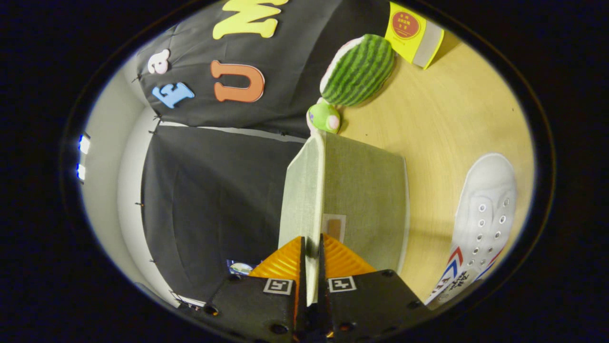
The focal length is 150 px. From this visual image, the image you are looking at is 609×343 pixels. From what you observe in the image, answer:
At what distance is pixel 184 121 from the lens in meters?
0.837

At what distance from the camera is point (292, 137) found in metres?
1.101

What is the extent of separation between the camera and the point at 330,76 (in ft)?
0.979

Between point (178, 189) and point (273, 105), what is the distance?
3.170 ft

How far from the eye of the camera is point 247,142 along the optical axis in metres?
1.026

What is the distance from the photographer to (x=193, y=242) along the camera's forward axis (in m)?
0.754

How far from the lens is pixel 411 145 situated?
0.235 m

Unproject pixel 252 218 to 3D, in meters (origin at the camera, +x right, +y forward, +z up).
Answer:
(-0.387, 0.969, -0.363)

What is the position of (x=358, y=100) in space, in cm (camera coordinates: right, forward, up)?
(13.7, 36.2, 23.0)

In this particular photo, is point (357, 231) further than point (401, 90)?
No

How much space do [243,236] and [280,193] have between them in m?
0.450

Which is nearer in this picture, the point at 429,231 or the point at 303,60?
the point at 429,231

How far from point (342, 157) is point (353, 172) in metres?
0.023

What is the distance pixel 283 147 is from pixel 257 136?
221 millimetres

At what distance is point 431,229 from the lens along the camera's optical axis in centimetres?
16.3

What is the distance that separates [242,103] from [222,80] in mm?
221

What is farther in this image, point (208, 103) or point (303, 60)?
point (208, 103)

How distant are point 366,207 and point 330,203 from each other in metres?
0.051

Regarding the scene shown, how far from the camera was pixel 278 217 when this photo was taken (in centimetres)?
102.5

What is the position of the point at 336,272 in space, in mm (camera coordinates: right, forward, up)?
(17, 75, -71)

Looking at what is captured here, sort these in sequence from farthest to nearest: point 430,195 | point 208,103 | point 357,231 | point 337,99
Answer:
point 208,103 > point 337,99 > point 430,195 > point 357,231

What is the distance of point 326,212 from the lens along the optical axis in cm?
15.3

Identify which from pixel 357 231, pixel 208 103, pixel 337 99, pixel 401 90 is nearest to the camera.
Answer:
pixel 357 231
